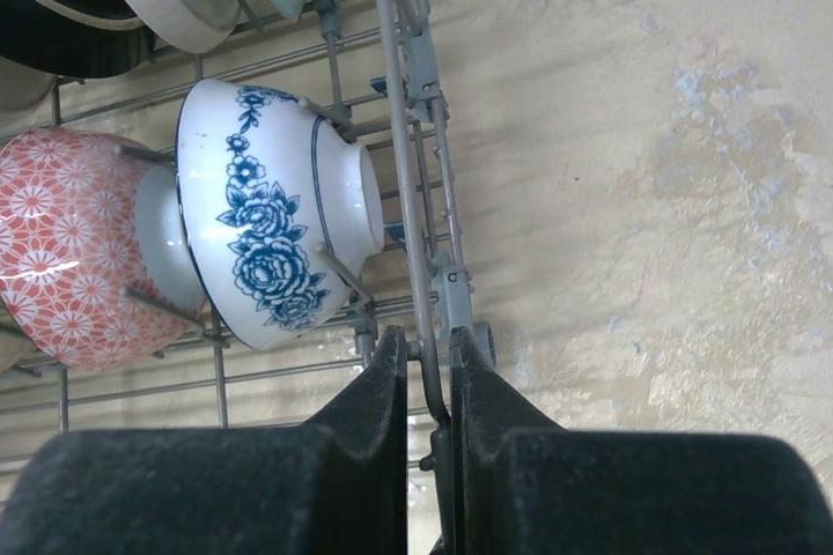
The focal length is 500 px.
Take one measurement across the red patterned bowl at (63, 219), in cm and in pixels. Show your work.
True size ~ 10.0 cm
Edges: (72, 131), (93, 370)
Size in pixels = sqrt((93 - 72)**2 + (370 - 131)**2) = 240 px
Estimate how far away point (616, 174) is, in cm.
28.4
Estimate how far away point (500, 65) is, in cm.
30.6
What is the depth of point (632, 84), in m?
0.29
